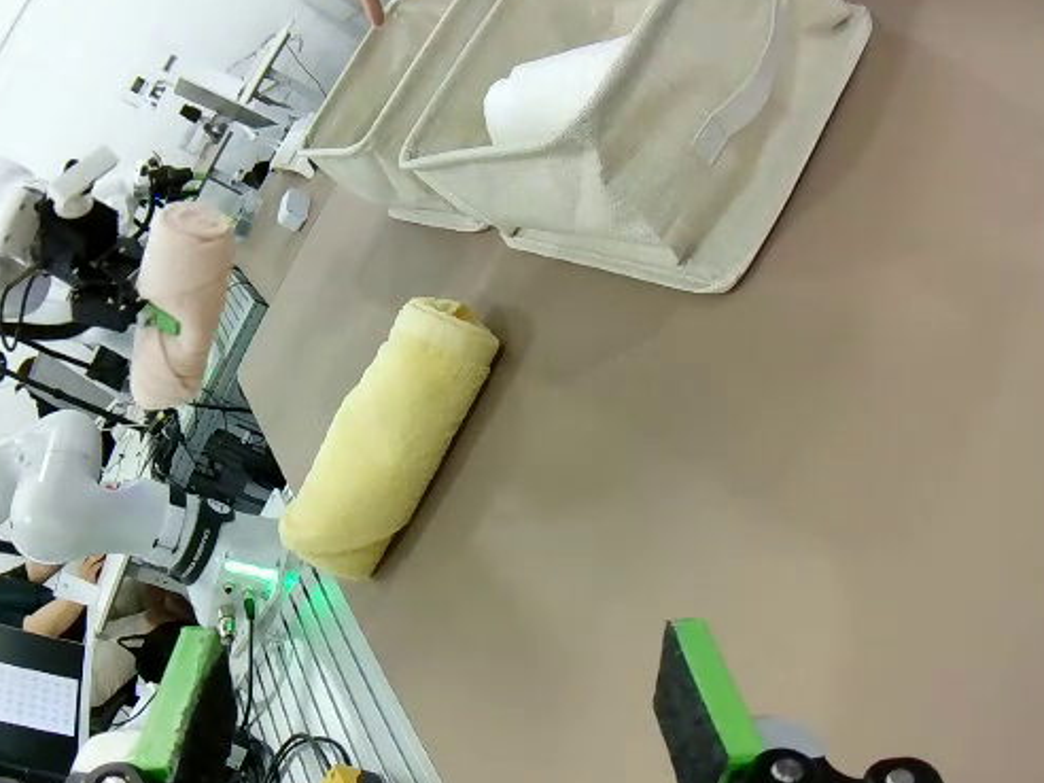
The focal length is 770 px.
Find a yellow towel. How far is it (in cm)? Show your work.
Location: (391, 433)
Endpoints: (338, 407), (440, 464)
Span in the image = √((440 - 338)² + (464 - 407)²) = 117 px
Actual span ≈ 8.7 cm
Depth = focal length · actual span / span in the image = 770 · 8.7 / 117 = 57.3 cm
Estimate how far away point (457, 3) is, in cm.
56.6
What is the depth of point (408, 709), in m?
0.488
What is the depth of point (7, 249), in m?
0.652
